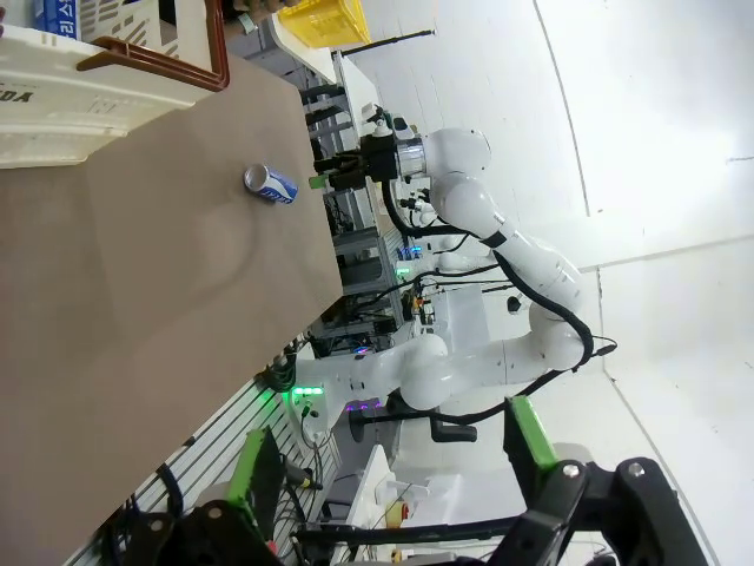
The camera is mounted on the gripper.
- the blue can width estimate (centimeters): 5.6
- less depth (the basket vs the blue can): basket
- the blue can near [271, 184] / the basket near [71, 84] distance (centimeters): 55.2
